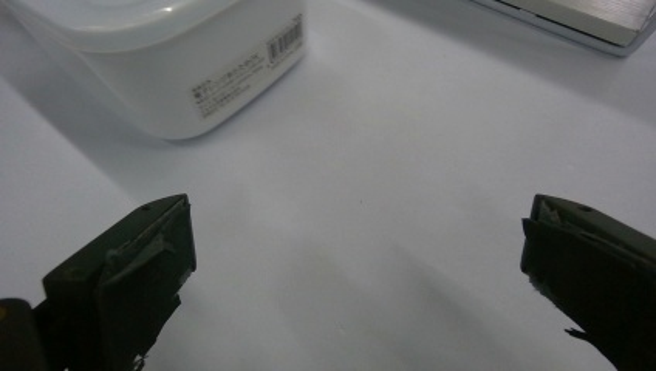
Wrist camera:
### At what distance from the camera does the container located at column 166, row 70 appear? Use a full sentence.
The container located at column 166, row 70 has a depth from the camera of 11.6 centimeters.

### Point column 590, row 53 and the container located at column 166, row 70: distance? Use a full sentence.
As the crow flies, point column 590, row 53 to the container located at column 166, row 70 is 22.4 centimeters.

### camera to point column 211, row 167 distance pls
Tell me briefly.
Point column 211, row 167 is at a depth of 15.4 centimeters.

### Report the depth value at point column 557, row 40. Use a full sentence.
From the viewpoint of this photo, point column 557, row 40 is 19.8 centimeters away.

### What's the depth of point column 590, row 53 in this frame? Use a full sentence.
The range from the camera to point column 590, row 53 is 19.2 centimeters.

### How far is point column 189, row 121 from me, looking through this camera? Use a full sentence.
Seen from the camera, point column 189, row 121 lies at a depth of 14.3 centimeters.

